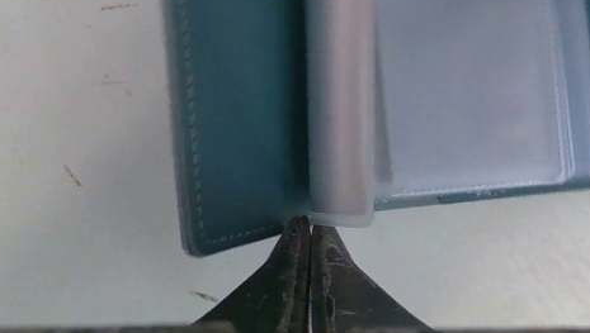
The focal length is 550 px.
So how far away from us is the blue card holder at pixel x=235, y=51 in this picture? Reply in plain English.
Around 4.9 in.

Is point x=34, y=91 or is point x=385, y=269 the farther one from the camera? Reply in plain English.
Point x=34, y=91 is the farther one.

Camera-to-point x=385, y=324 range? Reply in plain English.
Roughly 3.1 in.

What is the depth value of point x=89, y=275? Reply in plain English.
Depth: 8.4 in.

